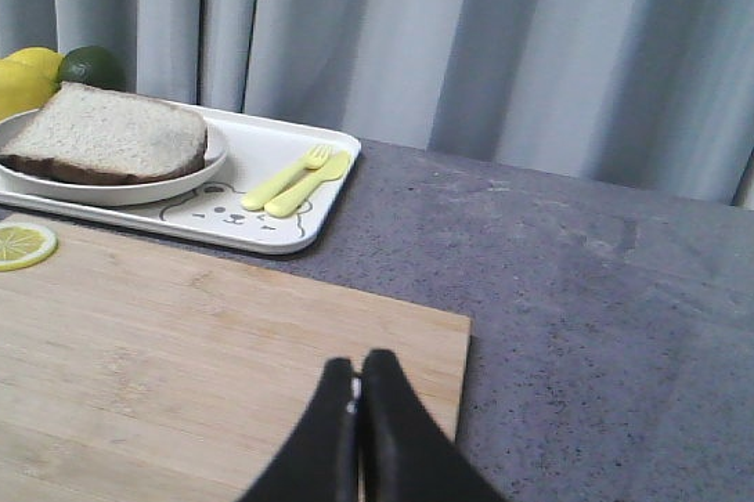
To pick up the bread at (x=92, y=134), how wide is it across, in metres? I'd say 0.138m.
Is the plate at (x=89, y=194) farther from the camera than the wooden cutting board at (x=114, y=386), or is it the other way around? The more distant is the plate.
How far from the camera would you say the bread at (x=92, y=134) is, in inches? Approximately 21.3in.
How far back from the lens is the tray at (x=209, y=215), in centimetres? It's about 54.3cm away.
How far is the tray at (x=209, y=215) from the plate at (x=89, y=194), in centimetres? roughly 9.0cm
